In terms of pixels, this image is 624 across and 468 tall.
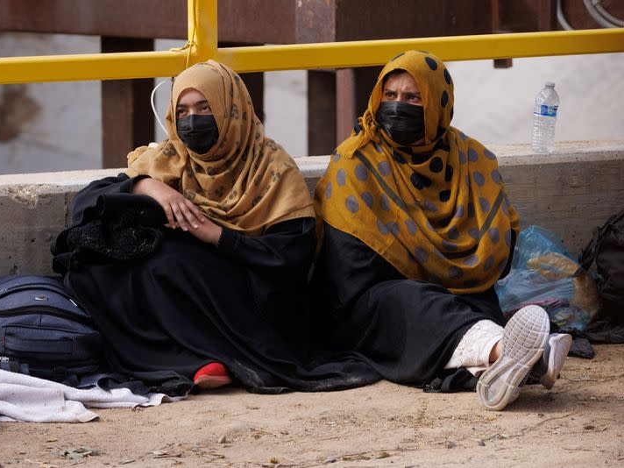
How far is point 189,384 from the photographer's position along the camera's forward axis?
25.5 ft

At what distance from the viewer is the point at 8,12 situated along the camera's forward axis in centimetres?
1384

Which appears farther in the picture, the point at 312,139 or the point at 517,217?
the point at 312,139

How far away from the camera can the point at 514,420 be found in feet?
23.5

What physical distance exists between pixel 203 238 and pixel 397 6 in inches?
176

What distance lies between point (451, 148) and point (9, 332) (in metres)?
2.06

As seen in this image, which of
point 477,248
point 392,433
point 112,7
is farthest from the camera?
point 112,7

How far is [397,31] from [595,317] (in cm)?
318

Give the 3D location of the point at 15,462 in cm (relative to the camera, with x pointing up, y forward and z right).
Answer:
(-61, 639, -80)

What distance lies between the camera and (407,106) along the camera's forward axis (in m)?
8.49

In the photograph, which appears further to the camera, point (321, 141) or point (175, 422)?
point (321, 141)

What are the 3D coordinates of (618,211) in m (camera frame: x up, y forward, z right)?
(0.10, 10.54, 1.36)

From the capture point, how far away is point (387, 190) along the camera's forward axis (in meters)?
8.64

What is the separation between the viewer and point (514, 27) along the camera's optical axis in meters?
14.4

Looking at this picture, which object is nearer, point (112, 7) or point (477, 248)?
point (477, 248)

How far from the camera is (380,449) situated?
22.0 feet

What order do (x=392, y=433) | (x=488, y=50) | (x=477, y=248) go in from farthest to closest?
(x=488, y=50), (x=477, y=248), (x=392, y=433)

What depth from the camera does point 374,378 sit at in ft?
27.0

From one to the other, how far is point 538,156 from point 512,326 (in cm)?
317

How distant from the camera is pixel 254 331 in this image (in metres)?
8.29

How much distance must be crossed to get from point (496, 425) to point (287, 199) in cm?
171

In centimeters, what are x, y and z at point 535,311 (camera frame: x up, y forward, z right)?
(-23, 718, 67)

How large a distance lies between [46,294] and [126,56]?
1620mm
